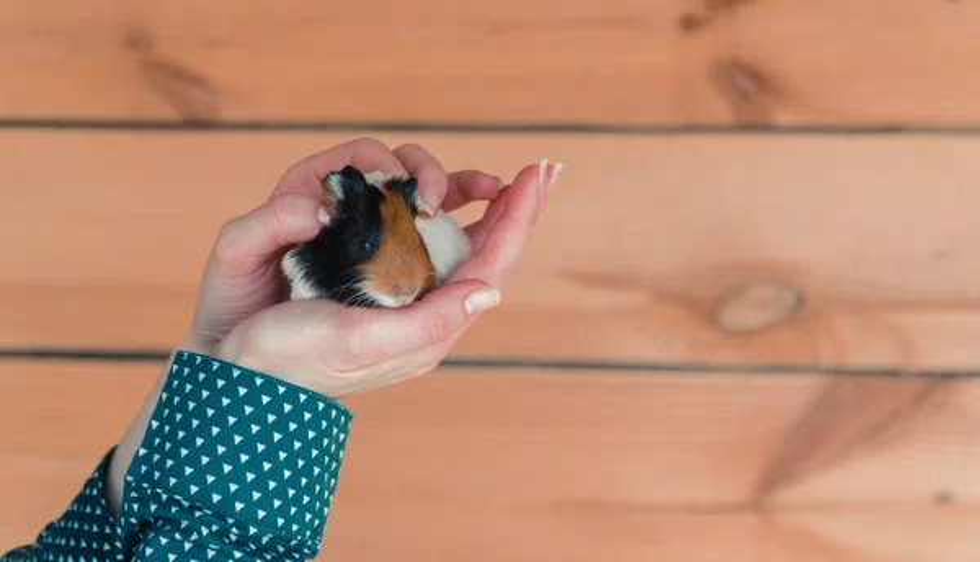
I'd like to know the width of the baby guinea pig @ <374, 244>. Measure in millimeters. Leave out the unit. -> 65
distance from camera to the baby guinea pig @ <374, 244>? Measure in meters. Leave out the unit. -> 0.659
